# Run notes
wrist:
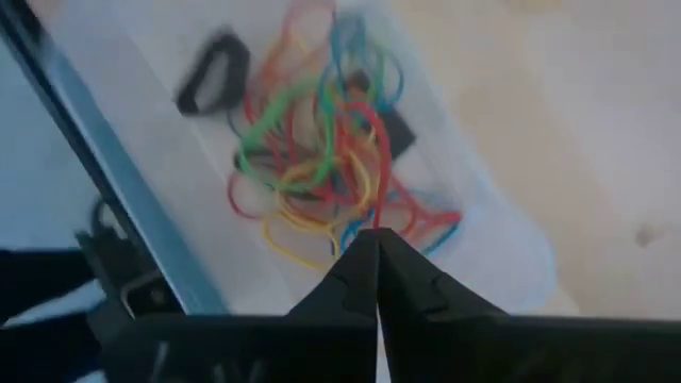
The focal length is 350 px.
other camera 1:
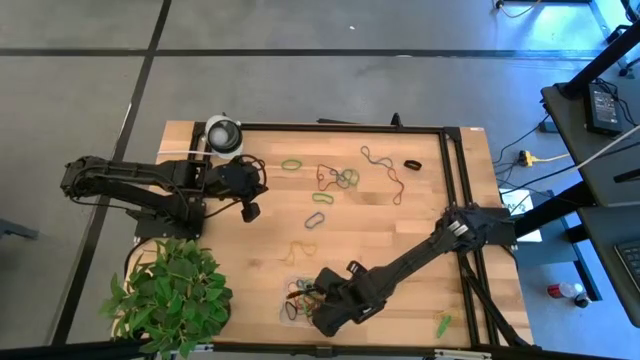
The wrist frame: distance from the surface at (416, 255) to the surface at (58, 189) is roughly 251 millimetres
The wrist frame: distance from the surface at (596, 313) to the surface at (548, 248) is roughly 48 millimetres
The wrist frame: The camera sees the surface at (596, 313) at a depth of 201 millimetres.
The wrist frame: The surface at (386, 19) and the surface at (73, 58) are 204 millimetres apart.
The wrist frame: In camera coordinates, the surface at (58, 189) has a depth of 228 millimetres.
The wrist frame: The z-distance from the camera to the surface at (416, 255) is 85 millimetres.
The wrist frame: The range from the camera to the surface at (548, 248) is 201 millimetres.
